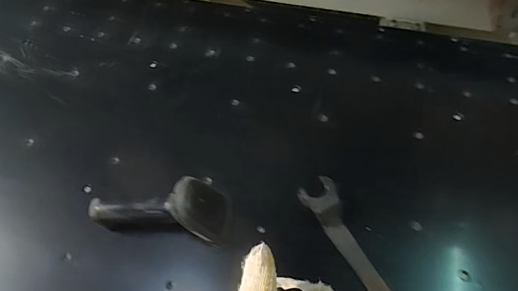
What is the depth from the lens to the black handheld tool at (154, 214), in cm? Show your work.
Edges: (89, 201), (228, 217)
True size across the view ~ 17.2 cm
Apparent size = sqrt((228 - 89)**2 + (217 - 201)**2) = 140 px
Focal length ~ 360 px
Distance from the camera = focal length * true size / apparent size = 360 * 17.2 / 140 = 44.2 cm
